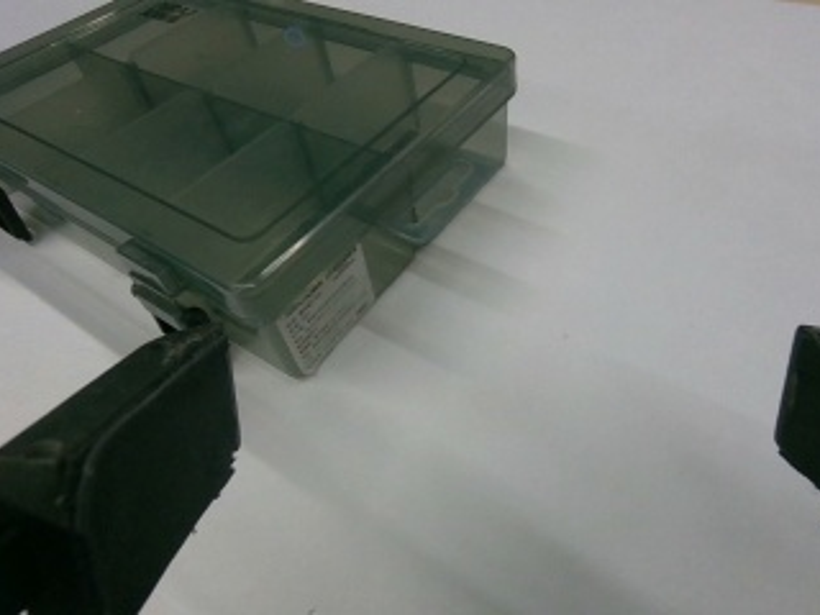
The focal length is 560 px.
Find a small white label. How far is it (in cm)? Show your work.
Location: (334, 301)
Edge pixels: (290, 351), (365, 267)
Apparent size = sqrt((365 - 290)**2 + (351 - 267)**2) = 113 px
True size ~ 3.4 cm
Distance from the camera = focal length * true size / apparent size = 560 * 3.4 / 113 = 16.8 cm
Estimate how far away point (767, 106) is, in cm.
24.2
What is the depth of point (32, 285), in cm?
20.7
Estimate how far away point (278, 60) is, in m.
0.23
